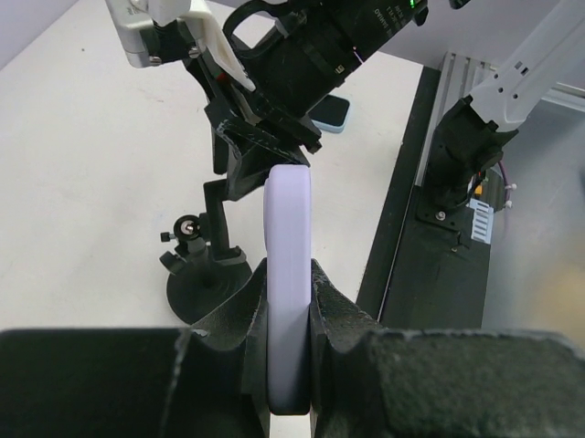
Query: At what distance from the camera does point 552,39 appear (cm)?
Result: 36.7
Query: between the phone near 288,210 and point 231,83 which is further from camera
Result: point 231,83
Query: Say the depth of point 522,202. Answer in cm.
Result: 57.5
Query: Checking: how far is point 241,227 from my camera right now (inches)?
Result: 20.3
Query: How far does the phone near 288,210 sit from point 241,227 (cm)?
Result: 41.8
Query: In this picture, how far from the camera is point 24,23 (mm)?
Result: 635
